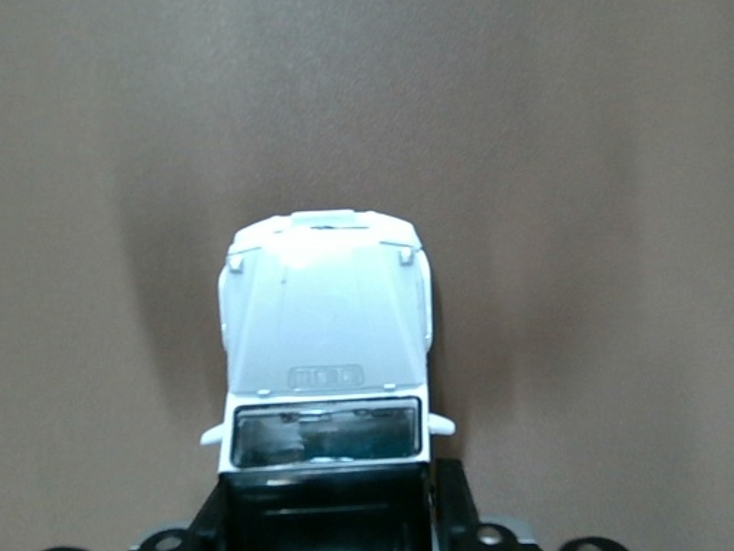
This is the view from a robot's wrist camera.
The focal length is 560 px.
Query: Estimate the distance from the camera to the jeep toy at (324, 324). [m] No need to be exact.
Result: It's about 0.13 m away.
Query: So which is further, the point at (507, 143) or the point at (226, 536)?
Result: The point at (507, 143) lies farther out.
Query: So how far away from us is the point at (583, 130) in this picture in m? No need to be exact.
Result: Roughly 0.15 m.
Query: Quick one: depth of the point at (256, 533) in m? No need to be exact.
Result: Roughly 0.12 m from the viewpoint.
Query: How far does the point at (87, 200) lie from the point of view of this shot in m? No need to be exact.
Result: That's 0.16 m.
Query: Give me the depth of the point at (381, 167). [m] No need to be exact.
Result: The depth is 0.15 m.
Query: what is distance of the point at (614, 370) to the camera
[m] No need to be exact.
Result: 0.16 m from the camera.
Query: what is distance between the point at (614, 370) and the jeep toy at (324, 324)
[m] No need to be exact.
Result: roughly 0.09 m
